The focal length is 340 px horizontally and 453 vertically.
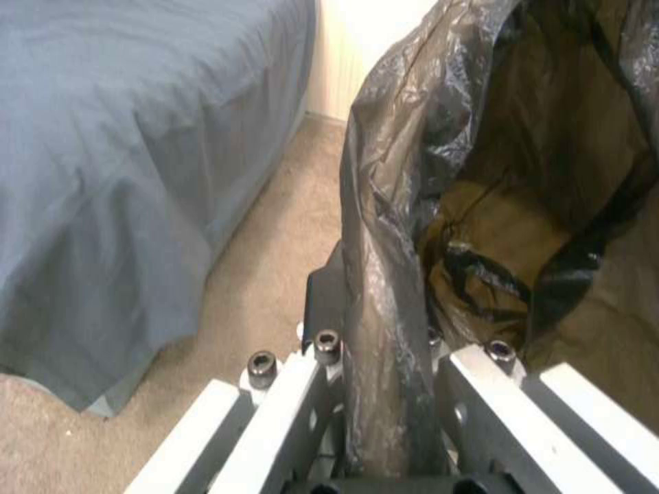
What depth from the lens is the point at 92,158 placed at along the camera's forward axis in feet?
0.823

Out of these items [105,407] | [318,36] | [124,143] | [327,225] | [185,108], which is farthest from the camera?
[318,36]

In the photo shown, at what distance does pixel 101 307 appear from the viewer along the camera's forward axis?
267mm

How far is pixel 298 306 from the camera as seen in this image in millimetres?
562

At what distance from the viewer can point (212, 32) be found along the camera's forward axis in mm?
414

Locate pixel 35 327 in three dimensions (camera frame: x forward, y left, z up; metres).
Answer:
(0.230, 0.199, -0.037)

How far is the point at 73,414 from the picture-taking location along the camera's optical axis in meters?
0.418

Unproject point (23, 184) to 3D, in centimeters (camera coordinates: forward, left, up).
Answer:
(21.9, 19.8, 3.4)

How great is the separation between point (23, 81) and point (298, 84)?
47.8 cm

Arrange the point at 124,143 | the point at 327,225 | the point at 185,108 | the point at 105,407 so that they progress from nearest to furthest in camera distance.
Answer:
the point at 124,143
the point at 185,108
the point at 105,407
the point at 327,225

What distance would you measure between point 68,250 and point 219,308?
312mm

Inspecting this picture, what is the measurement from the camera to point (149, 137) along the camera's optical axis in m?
0.295

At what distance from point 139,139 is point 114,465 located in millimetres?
290

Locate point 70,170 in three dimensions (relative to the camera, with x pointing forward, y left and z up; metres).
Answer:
(0.238, 0.182, 0.045)

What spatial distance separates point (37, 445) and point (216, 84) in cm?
37.4

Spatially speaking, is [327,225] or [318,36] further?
[318,36]

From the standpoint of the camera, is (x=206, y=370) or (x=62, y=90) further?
(x=206, y=370)

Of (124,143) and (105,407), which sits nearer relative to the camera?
(124,143)

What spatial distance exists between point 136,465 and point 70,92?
309 millimetres

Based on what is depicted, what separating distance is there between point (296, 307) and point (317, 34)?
1.880 feet

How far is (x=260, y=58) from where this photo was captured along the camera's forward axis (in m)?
0.479

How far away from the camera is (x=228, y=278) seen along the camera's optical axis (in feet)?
1.894

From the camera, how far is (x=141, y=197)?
0.913ft
